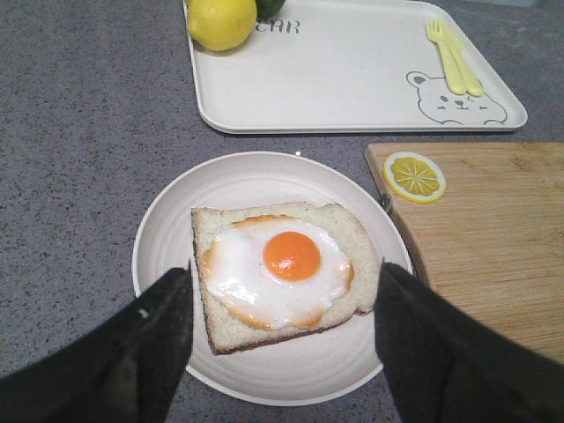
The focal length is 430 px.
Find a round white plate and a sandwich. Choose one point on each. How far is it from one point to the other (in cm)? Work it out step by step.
Round white plate: at (290, 374), depth ≈ 27.7 cm
Sandwich: at (283, 269), depth ≈ 30.0 cm
Offset across the image ≈ 6.3 cm
Depth offset = 30.0 − 27.7 = 2.3 cm
Distance = √(offset across the image² + depth offset²) = √(6.3² + 2.3²) = 6.7 cm
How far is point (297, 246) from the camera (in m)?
0.311
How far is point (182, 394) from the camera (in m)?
0.262
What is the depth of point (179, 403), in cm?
25.9
